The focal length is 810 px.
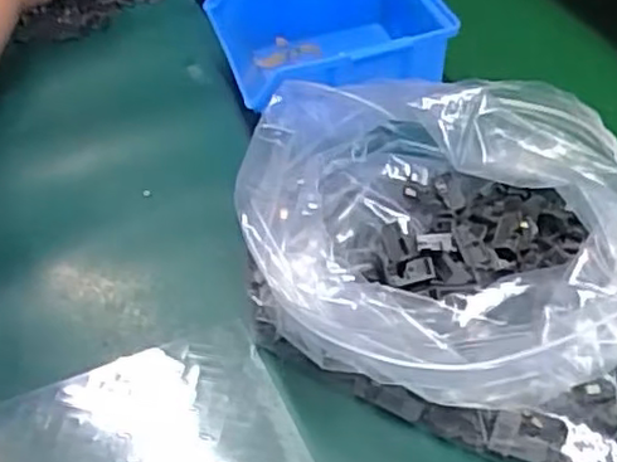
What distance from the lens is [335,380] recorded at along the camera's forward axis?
1.266ft

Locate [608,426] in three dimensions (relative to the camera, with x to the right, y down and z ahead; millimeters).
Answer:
(128, 84, 345)

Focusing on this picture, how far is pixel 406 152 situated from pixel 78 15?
0.305 meters

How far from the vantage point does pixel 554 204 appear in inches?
16.39

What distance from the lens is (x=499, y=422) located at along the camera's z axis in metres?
0.353

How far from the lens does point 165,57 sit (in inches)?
22.93

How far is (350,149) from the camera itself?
43.0cm

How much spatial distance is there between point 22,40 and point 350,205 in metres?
0.320

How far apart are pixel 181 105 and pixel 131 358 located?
0.207m

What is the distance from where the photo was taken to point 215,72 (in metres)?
0.567

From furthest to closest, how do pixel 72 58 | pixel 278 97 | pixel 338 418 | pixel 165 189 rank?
pixel 72 58, pixel 165 189, pixel 278 97, pixel 338 418

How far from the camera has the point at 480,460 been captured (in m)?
0.358

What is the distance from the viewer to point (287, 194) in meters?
0.416

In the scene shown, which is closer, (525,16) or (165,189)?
(165,189)

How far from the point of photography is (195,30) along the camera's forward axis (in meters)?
0.611

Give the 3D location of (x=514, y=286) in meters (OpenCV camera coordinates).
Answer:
(0.092, 0.025, 0.361)

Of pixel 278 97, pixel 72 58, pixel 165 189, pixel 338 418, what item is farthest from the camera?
pixel 72 58

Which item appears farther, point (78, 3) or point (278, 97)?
point (78, 3)

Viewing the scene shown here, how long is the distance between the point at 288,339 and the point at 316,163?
3.60 inches

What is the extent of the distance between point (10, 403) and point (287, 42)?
32.2 cm

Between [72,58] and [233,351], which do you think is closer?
[233,351]

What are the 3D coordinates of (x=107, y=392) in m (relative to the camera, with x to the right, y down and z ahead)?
(-0.097, 0.078, 0.387)

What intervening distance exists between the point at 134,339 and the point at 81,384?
0.036 metres
